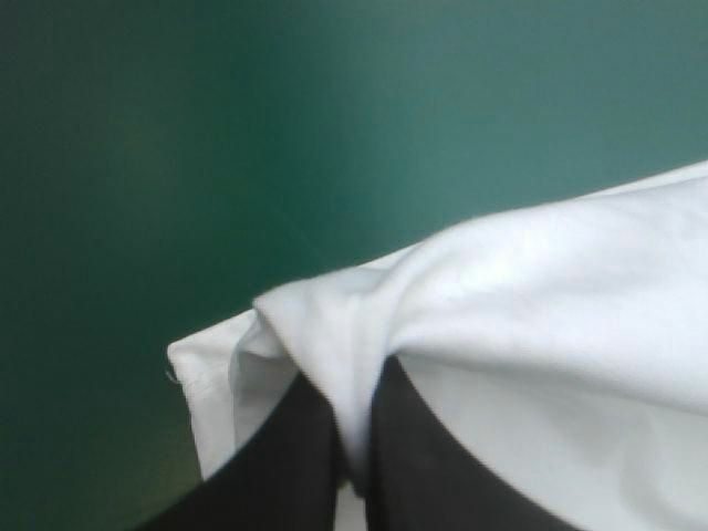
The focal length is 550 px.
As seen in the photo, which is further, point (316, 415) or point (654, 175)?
point (654, 175)

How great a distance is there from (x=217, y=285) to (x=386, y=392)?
0.14 m

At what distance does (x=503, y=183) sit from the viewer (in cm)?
21.3

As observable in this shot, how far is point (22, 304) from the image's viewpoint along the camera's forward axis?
0.23m

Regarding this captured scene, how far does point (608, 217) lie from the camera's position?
0.648 ft

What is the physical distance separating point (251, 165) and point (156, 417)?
107mm

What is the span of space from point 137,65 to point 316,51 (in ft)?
0.27

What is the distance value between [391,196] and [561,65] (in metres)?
0.09

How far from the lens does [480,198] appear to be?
0.21 meters

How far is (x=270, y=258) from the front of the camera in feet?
0.72

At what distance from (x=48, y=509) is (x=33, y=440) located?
27mm

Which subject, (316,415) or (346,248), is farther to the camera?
(346,248)

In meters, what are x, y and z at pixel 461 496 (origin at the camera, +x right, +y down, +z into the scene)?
(0.013, 0.030, 0.065)

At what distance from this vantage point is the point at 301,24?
23.9 centimetres

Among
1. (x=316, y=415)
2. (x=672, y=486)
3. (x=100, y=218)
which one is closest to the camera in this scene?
(x=316, y=415)

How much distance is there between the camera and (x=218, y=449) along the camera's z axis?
208 millimetres

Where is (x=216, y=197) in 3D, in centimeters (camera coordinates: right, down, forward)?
(-5.6, -1.7, 22.9)

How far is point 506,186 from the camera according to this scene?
21.3cm

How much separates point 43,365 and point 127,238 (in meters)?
0.06

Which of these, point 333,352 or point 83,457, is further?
point 83,457

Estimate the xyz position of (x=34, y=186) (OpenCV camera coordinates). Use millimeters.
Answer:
(-138, -23, 242)

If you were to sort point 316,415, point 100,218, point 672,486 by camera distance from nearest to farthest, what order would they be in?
1. point 316,415
2. point 672,486
3. point 100,218

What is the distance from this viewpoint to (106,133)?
242 millimetres
